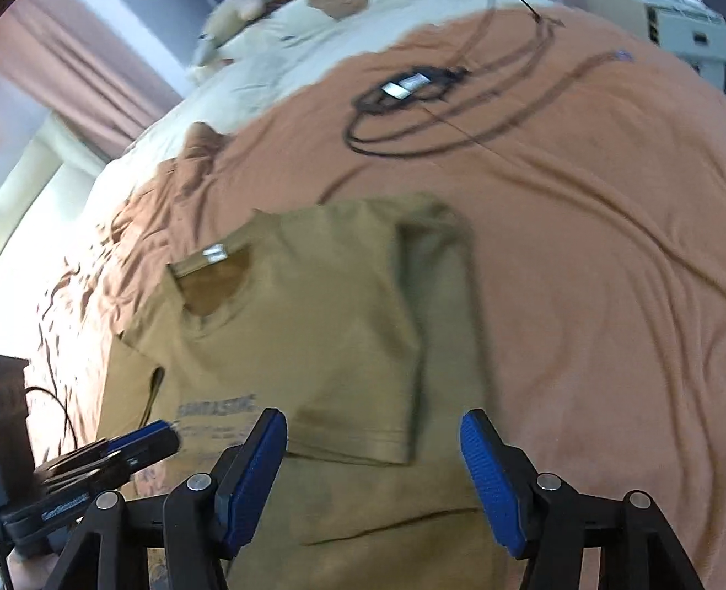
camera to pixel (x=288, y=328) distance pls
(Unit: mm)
279 millimetres
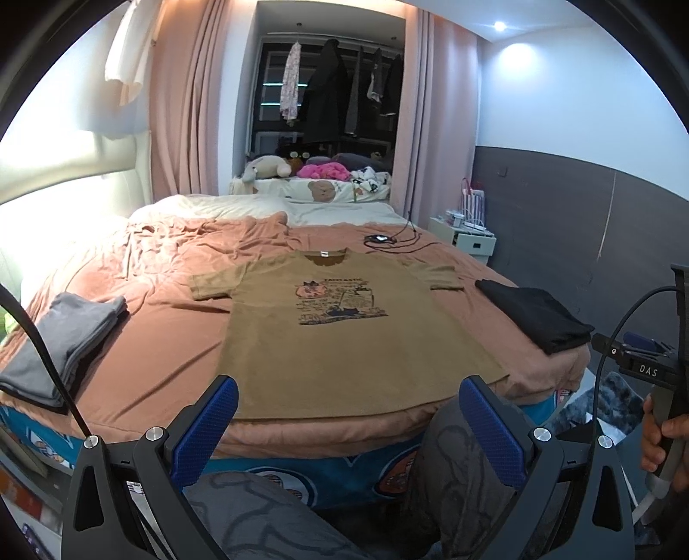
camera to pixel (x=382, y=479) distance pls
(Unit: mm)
446 millimetres
